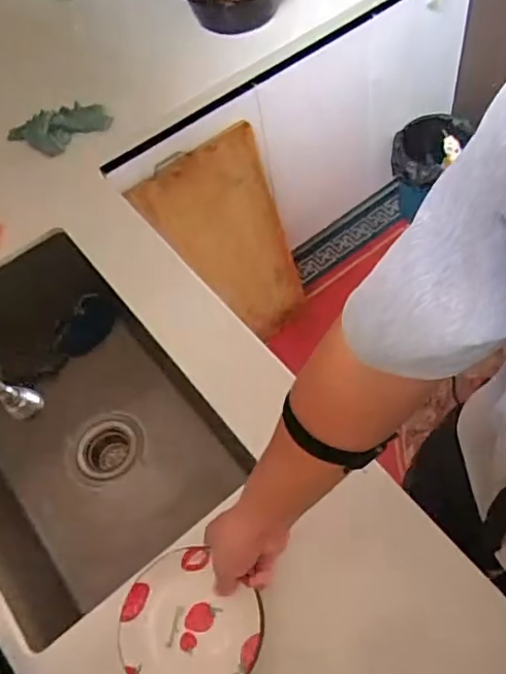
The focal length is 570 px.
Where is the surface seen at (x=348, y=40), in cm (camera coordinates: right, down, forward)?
(25.1, -77.2, 148.2)

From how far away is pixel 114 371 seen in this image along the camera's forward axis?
3.916ft

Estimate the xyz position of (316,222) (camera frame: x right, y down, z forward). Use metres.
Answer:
(0.234, -0.416, 2.071)

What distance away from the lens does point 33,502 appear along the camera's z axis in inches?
39.91

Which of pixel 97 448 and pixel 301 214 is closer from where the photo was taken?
pixel 97 448

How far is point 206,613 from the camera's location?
0.651 meters

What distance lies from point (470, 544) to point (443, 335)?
0.461 meters

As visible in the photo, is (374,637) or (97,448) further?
(97,448)

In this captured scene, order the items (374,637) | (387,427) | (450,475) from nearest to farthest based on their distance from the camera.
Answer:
(387,427) < (450,475) < (374,637)

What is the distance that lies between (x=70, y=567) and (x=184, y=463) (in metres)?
0.247

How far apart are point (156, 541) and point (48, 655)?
29.4cm

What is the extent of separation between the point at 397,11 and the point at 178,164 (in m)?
0.753

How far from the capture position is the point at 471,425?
64.9cm

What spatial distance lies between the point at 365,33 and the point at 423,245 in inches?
53.88

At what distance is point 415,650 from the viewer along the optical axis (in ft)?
2.675

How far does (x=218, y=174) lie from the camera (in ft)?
4.661

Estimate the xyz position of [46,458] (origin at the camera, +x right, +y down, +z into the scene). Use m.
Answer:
(-0.399, 0.239, 1.171)

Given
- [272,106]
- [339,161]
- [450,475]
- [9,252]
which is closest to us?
[450,475]

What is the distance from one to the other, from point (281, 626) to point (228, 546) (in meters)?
0.329

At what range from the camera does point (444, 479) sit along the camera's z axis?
2.448 ft

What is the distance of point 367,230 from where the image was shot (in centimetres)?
204.2

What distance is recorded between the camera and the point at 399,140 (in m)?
1.834
